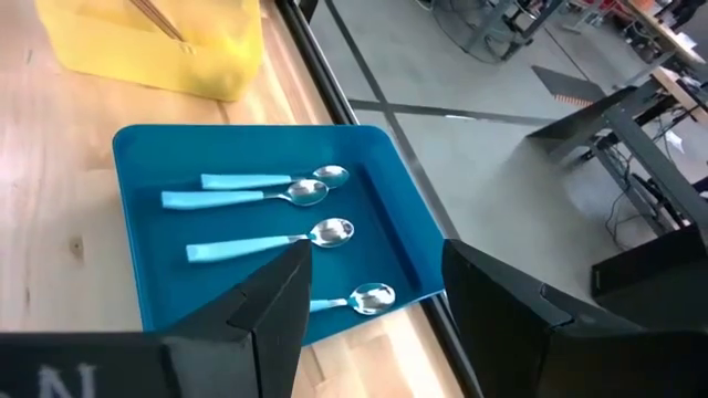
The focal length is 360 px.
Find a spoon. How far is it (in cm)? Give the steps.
Position in the image: (330, 233)
Opposite edges: (189, 259), (353, 228)
Size in the image = sqrt((353 - 189)**2 + (259 - 228)**2) = 167 px
True size ~ 15.3 cm
Depth = focal length * true size / size in the image = 360 * 15.3 / 167 = 33.0 cm
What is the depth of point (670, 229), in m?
2.305
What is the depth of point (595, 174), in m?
2.824
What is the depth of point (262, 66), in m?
0.460
